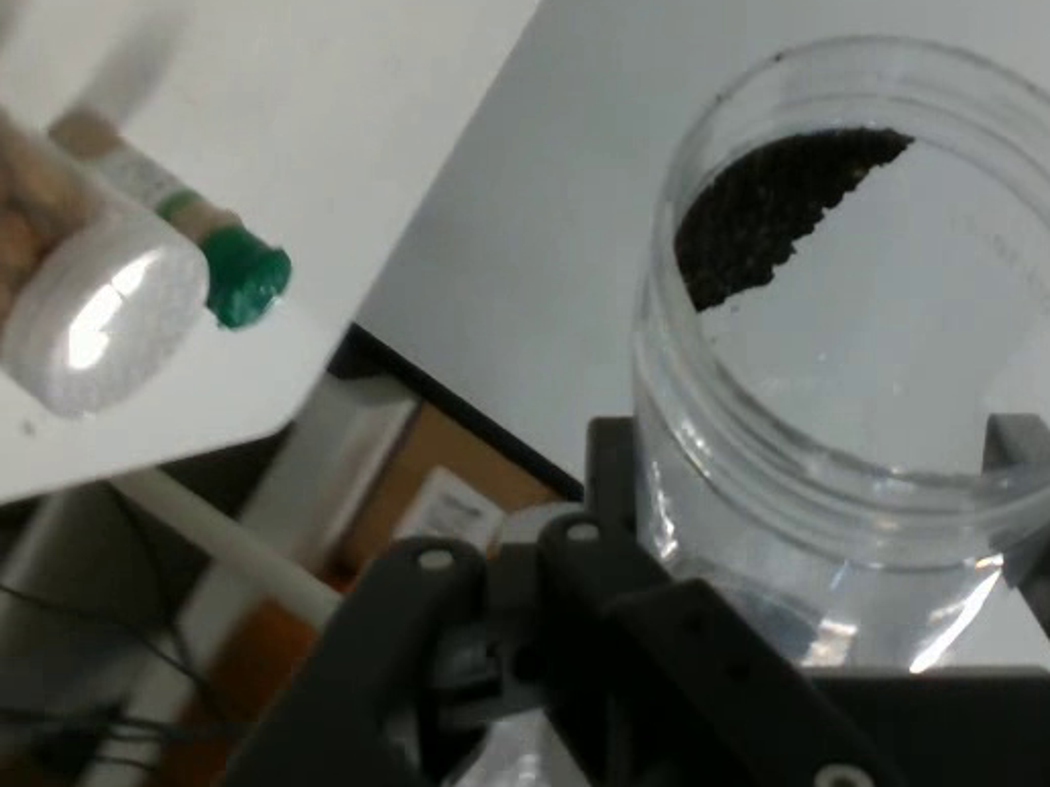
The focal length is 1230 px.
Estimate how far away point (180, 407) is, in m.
0.714
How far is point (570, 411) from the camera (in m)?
1.101
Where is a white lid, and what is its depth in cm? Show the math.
Pixel: (112, 301)
Endpoints: (36, 395), (171, 232)
Apparent size = √((171 − 36)² + (395 − 232)²) = 212 px
Physical size ≈ 6.1 cm
Distance = focal length × physical size ÷ apparent size = 1230 × 6.1 ÷ 212 = 35.4 cm
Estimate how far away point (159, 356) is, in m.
0.403
